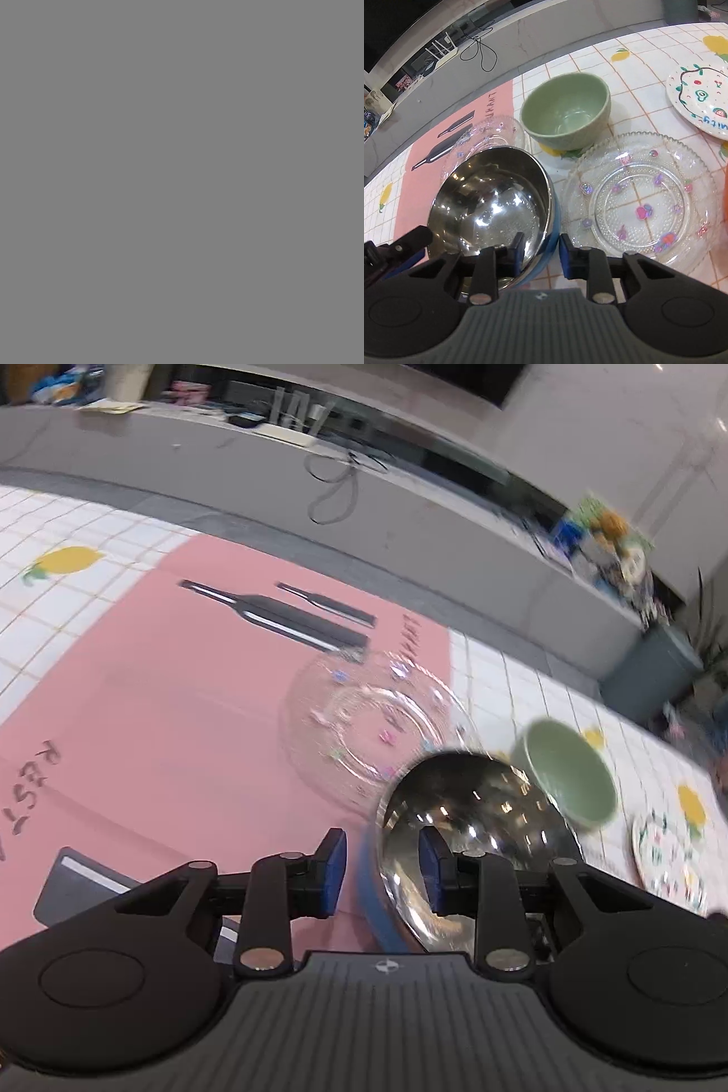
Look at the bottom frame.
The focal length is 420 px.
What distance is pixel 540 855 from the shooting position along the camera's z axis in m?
0.193

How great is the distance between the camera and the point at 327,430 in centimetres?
118.5

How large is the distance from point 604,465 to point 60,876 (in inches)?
68.89

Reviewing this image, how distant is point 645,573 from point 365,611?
1.579 m

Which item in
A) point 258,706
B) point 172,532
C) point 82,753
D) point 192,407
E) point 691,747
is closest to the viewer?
point 82,753

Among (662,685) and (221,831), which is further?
(662,685)

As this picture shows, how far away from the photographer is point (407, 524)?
122.0 centimetres

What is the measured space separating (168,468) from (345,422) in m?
0.630

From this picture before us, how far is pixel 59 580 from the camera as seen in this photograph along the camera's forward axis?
0.272 meters

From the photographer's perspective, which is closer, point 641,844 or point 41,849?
point 41,849

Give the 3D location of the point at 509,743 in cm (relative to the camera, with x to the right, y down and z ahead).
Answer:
(12.6, 1.3, 35.0)

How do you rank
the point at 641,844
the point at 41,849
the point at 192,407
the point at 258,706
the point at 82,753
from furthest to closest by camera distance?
the point at 192,407
the point at 641,844
the point at 258,706
the point at 82,753
the point at 41,849

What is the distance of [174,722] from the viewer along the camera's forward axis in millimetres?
240

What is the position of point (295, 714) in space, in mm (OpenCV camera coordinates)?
(-47, -10, 281)

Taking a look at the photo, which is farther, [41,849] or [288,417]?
[288,417]

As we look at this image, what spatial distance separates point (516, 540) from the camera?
1.234 meters

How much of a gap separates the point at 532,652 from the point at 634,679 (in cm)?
41.6

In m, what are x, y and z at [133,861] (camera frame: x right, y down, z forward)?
(-0.118, 0.066, 0.180)

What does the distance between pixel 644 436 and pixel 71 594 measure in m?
1.730

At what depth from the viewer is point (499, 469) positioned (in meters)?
1.259

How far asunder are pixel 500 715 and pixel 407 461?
1.357 meters

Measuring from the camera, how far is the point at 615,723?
0.466 m

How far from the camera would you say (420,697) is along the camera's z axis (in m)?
0.340
